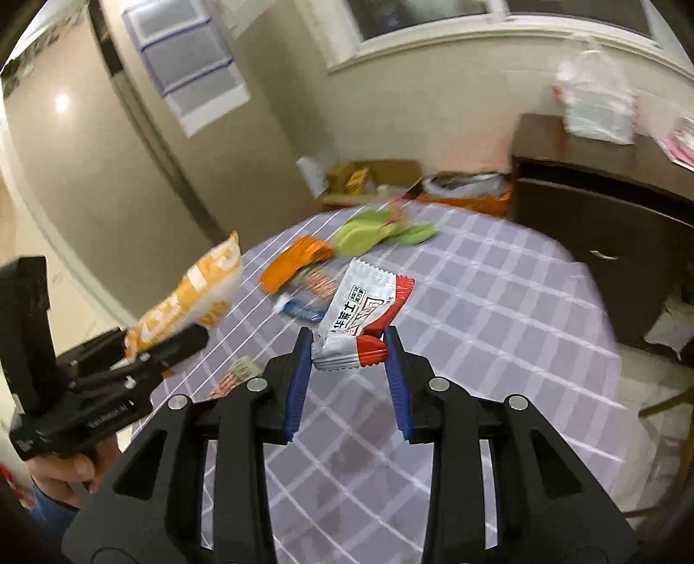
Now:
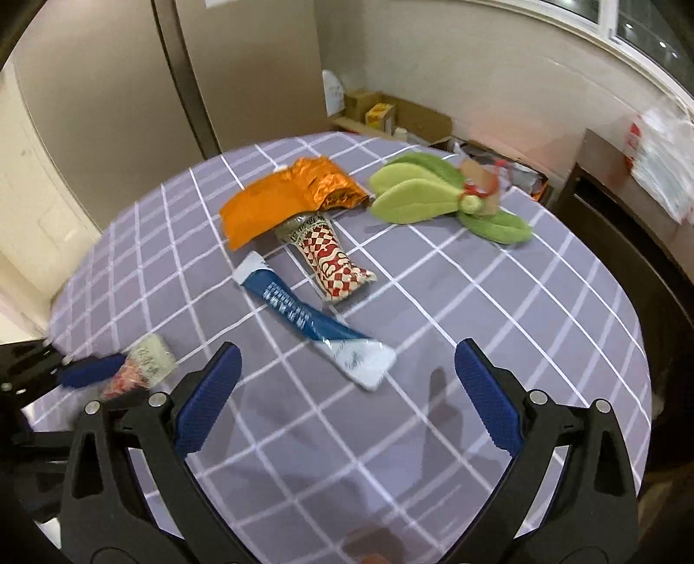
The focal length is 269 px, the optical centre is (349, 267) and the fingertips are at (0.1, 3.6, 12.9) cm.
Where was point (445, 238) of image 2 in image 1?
[384, 254]
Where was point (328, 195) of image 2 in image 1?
[313, 255]
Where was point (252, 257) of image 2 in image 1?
[284, 296]
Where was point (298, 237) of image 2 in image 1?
[304, 280]
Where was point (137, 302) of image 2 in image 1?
[218, 344]
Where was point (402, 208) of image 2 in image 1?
[354, 247]
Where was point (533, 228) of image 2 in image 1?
[442, 224]
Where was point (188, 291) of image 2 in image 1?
[252, 327]
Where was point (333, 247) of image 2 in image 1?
[321, 279]
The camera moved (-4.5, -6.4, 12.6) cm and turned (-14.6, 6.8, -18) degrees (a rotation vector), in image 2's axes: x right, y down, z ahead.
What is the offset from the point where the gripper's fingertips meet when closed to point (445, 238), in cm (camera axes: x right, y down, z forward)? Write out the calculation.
In image 1: (384, 254)
Lens distortion: small
Without the rotation = (384, 254) rotated by (14.6, -6.8, 18) degrees = (366, 191)
Parallax in x = 366 - 445 = -79 px
Pixels from centre = 366 - 349 = 17 px
Depth = (focal length * move right - pixels from centre * move ahead) / parallax = (269 * (-4.5) - 17 * 12.6) / (-79) = (-1210.5 - 214.2) / (-79) = -1424.7 / (-79) = 18.0 cm
Right of the camera: about 6.8 cm
Down from the camera: about -2.1 cm
Offset = (right, down, depth) - fingertips = (6.8, -2.1, 18.0) - (0.1, 3.6, 12.9) = (6.7, -5.7, 5.1) cm
Between the fingers? no
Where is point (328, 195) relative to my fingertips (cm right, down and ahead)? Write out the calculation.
In image 1: (313, 255)
Lens distortion: small
Without the rotation = (313, 255) rotated by (14.6, -6.8, 18) degrees = (295, 167)
Parallax in x = 295 - 328 = -33 px
Pixels from centre = 295 - 349 = -54 px
Depth = (focal length * move right - pixels from centre * move ahead) / parallax = (269 * (-4.5) - (-54) * 12.6) / (-33) = (-1210.5 - (-680.4)) / (-33) = -530.1 / (-33) = 16.1 cm
Right of the camera = (x - centre x) * depth / focal length = (328 - 349) * 16.1 / 269 = -1.3 cm
Down from the camera = (y - centre y) * depth / focal length = (195 - 267) * 16.1 / 269 = -4.3 cm
Offset = (right, down, depth) - fingertips = (-1.3, -4.3, 16.1) - (0.1, 3.6, 12.9) = (-1.4, -7.9, 3.2) cm
Between the fingers? no
